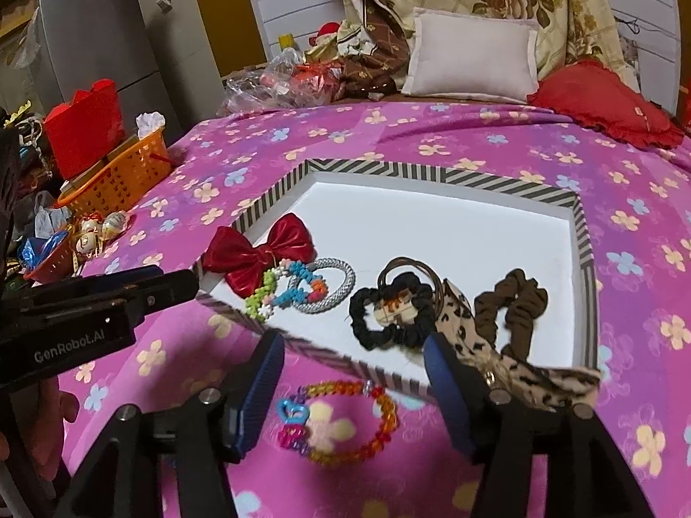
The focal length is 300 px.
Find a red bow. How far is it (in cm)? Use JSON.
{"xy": [230, 255], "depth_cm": 26.6}
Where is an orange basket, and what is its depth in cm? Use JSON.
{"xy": [140, 167], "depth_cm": 52.9}
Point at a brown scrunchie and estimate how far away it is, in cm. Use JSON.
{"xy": [521, 295], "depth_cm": 17.8}
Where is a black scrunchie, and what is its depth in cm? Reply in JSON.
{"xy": [412, 335], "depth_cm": 18.1}
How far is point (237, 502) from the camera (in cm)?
13.3
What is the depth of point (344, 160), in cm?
34.7
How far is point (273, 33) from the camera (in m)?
1.005
